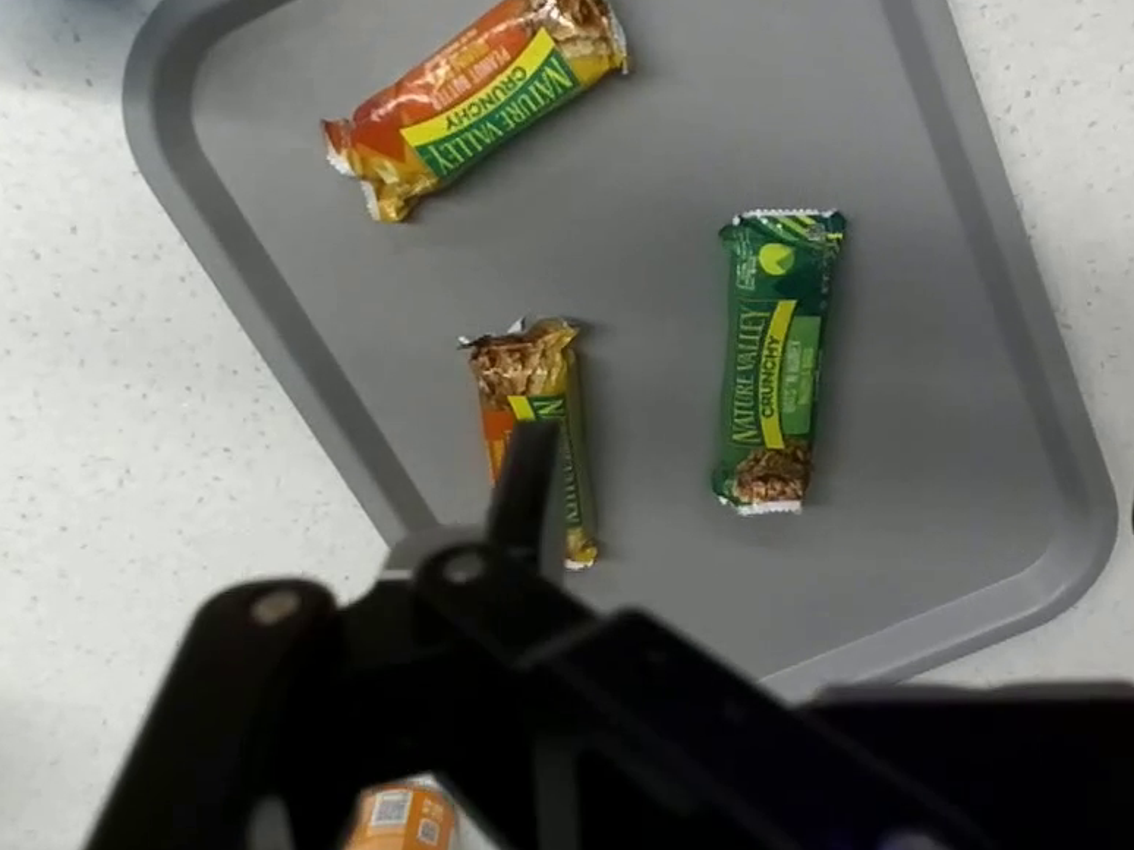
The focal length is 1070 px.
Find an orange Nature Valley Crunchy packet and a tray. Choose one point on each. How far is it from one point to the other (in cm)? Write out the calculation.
Orange Nature Valley Crunchy packet: pixel (541, 49), depth ≈ 39.1 cm
Tray: pixel (794, 100), depth ≈ 42.7 cm
Difference across the image ≈ 9.8 cm
Depth difference = 42.7 - 39.1 = 3.6 cm
Straight-line distance = sqrt(difference across the image^2 + depth difference^2) = sqrt(9.8^2 + 3.6^2) = 10.4 cm
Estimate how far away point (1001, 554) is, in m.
0.510
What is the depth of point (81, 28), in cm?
40.7
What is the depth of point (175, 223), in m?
0.418
